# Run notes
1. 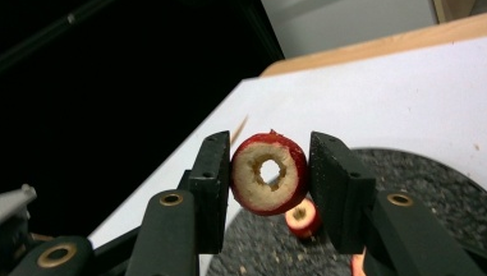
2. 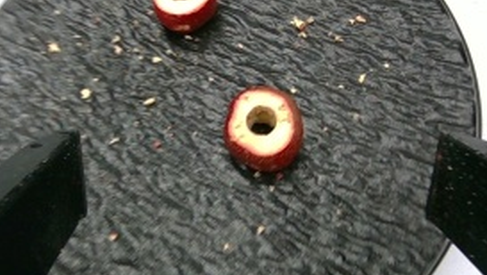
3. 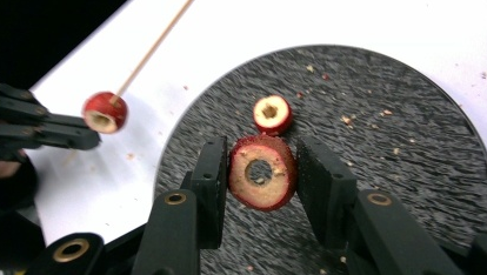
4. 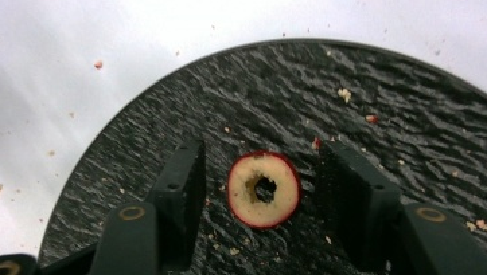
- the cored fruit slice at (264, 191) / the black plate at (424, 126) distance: 6 cm
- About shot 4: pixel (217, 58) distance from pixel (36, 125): 12 cm
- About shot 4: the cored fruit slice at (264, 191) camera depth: 11 cm
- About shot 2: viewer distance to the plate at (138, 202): 15 cm
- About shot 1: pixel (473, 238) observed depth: 15 cm
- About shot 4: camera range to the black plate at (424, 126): 11 cm
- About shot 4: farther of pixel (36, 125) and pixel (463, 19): pixel (36, 125)
